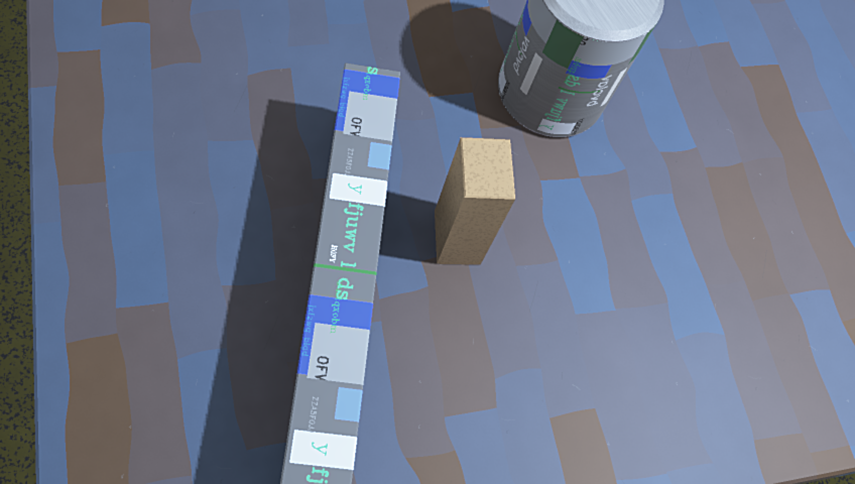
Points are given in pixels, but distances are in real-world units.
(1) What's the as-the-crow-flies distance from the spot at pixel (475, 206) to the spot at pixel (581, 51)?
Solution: 11.3 cm.
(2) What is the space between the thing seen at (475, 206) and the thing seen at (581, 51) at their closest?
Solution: 7.1 cm.
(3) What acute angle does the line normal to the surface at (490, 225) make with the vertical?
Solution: 90°.
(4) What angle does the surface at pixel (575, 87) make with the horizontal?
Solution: 90°.
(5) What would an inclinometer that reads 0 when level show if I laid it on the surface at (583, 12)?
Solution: 0°.
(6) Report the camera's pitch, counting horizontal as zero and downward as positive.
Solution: 64°.
